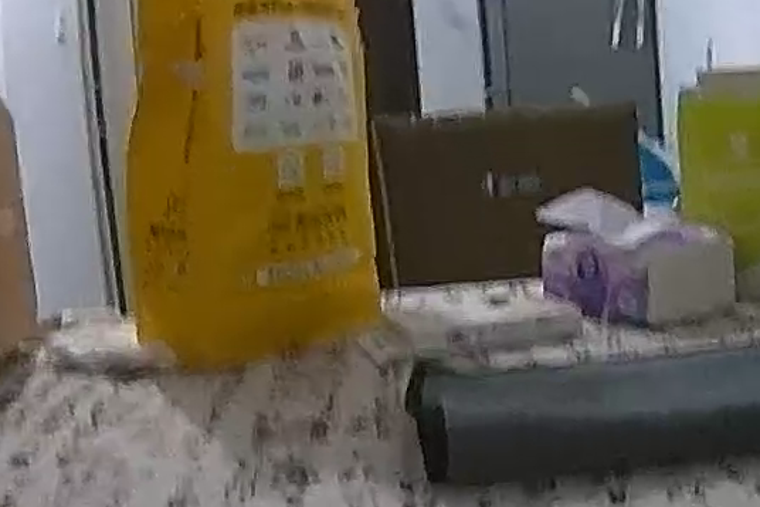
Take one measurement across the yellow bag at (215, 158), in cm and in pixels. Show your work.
Actual size: about 19.2 cm
Opposite edges: (125, 163), (367, 150)
Size in the image = sqrt((367 - 125)^2 + (163 - 150)^2) = 242 px
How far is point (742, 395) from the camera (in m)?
0.536
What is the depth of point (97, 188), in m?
3.717
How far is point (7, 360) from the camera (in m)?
0.865
